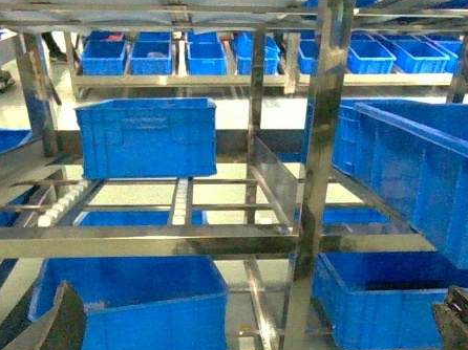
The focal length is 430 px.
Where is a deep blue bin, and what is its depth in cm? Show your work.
Location: (141, 137)
Edges: (81, 139), (214, 136)
Span in the image = √((214 − 81)² + (139 − 136)²) = 133 px
Actual span ≈ 29.8 cm
Distance = focal length × actual span ÷ span in the image = 430 × 29.8 ÷ 133 = 96.3 cm
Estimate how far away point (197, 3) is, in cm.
73.2
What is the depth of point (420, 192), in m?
0.68
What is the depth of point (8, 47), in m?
1.08
